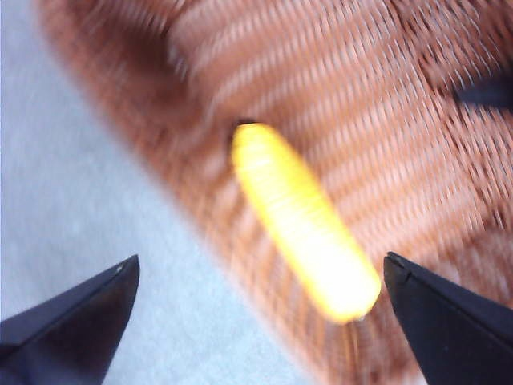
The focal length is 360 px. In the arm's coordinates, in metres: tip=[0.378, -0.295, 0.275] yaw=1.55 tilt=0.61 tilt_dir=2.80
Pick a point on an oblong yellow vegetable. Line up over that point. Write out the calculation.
Oblong yellow vegetable: at (304, 221)
Where the gripper would land: (211, 272)
Gap right in the image ~ 0.061 m
Gap up in the image ~ 0.036 m
Image right, in the arm's axes = (cos(yaw), sin(yaw)) = (cos(1.55), sin(1.55)) = (0.021, 1.000)
Image up, in the arm's axes = (-sin(yaw), cos(yaw)) = (-1.000, 0.021)
Move = gap right * image right + gap up * image up = 0.061 * (0.021, 1.000) + 0.036 * (-1.000, 0.021) = (-0.035, 0.062) m
Goal = tip + move = (0.378, -0.295) + (-0.035, 0.062) = (0.343, -0.233) m
Distance to move = sqrt((-0.035)**2 + 0.062**2) = 0.071 m
Lined up before moving (within 0.02 m)? 0.071 >= 0.02, so no
